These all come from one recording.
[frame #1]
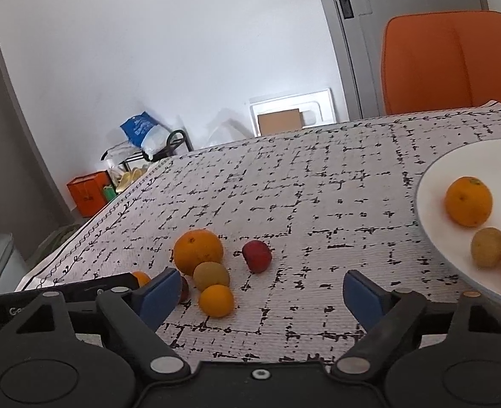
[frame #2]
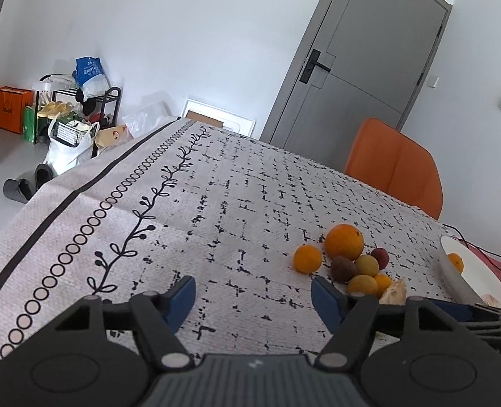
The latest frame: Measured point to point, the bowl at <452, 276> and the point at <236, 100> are 158.9 centimeters apart.
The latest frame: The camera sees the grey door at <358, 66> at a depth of 148.3 centimeters.
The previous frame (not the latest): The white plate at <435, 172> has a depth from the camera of 22.6 centimeters.
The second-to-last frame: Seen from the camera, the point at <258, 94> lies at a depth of 172.3 centimeters.
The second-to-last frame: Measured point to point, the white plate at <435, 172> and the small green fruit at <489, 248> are 8.9 centimeters apart.
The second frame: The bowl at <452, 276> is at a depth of 28.2 centimeters.
